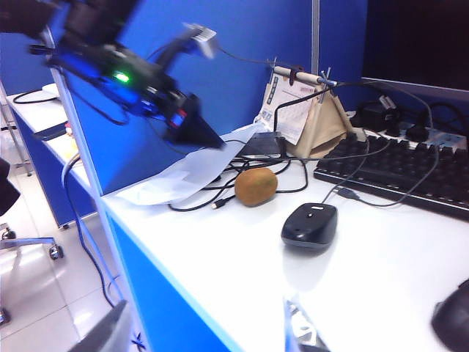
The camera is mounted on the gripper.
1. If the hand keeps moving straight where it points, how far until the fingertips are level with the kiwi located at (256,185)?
36 cm ahead.
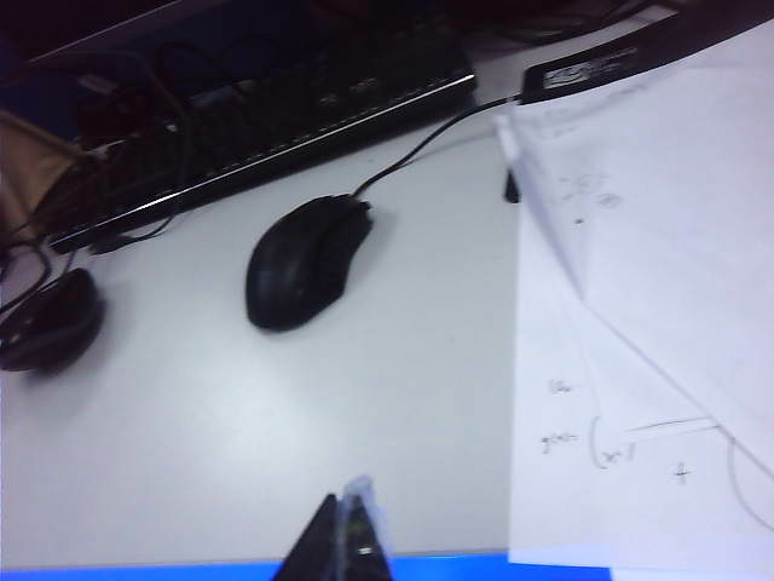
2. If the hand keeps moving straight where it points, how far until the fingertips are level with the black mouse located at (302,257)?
23 cm ahead.
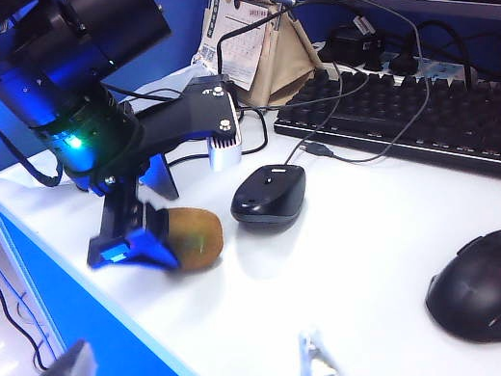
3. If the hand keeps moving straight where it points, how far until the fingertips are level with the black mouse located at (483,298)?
15 cm ahead.
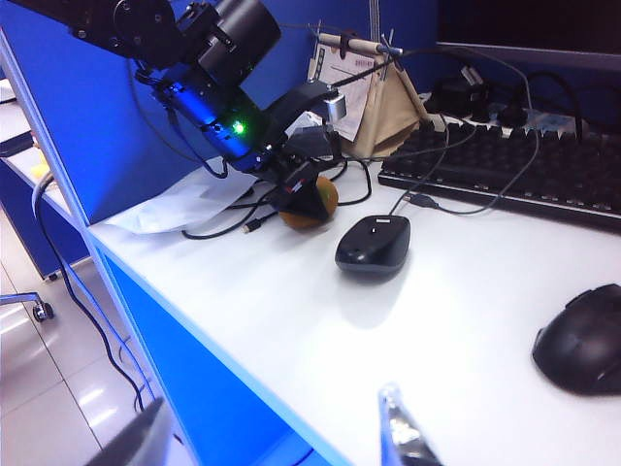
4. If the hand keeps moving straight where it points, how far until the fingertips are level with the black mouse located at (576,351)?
15 cm ahead.
